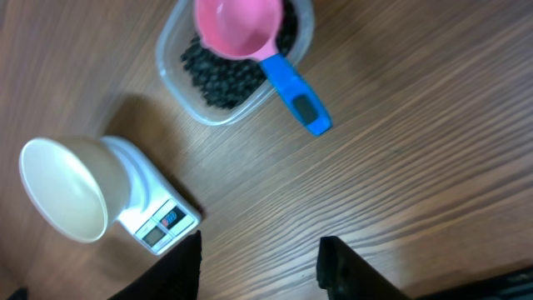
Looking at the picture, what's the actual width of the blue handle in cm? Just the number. 2.5
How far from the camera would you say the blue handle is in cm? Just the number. 23.6
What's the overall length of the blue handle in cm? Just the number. 8.1
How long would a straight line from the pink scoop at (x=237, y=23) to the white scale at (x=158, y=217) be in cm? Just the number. 34.6
